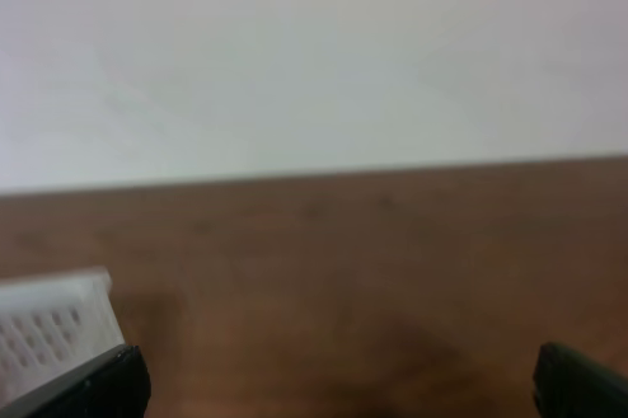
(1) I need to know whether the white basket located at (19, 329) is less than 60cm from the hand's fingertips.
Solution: yep
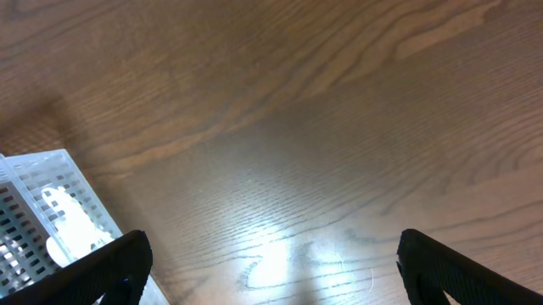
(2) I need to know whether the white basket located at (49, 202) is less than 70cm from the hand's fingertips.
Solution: yep
